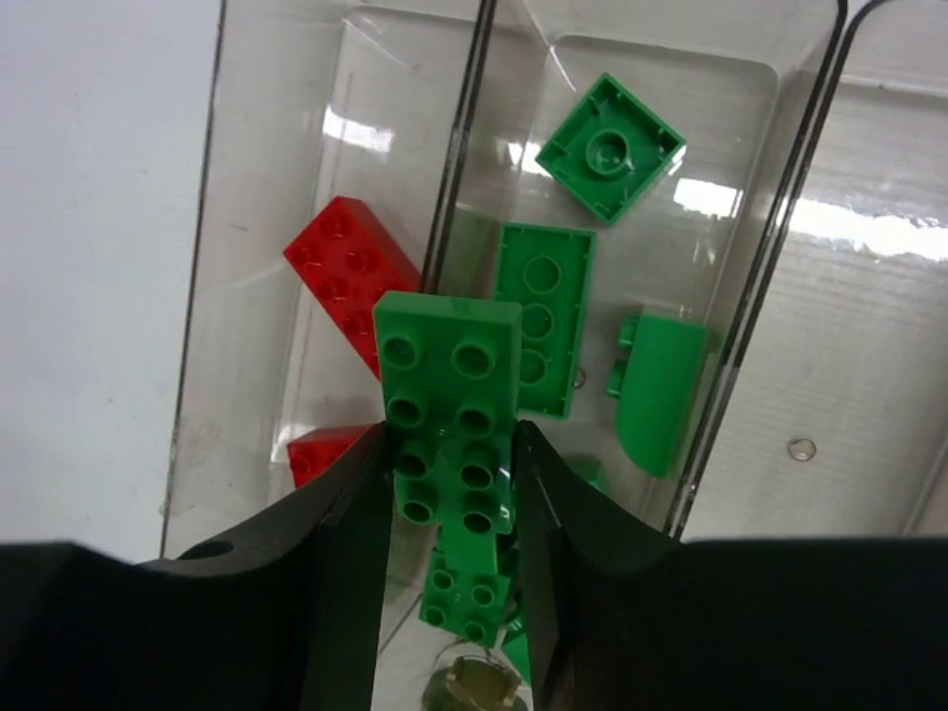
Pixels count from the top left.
Query: Would a move to the left bring the gripper in line with the dark green plastic brick seen at (x=653, y=384)? Write 1 for yes and 0 for no.
Result: 0
Query: From this vantage point, how far off is the dark green plastic brick seen at (x=653, y=384), in cm? Reply in plain English.
Result: Maybe 17.1cm.
